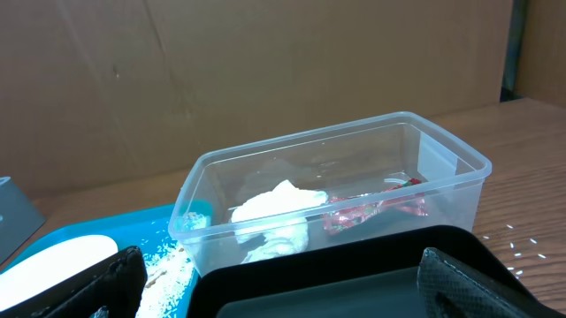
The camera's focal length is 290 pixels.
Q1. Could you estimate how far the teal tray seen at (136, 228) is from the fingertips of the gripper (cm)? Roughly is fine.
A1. Distance from the claw tips to the teal tray seen at (136, 228) is estimated at 44 centimetres.

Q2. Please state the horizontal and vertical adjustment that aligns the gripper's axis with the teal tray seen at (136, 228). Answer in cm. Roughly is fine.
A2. The sideways and vertical offset from the gripper's axis to the teal tray seen at (136, 228) is 23 centimetres to the left and 22 centimetres down.

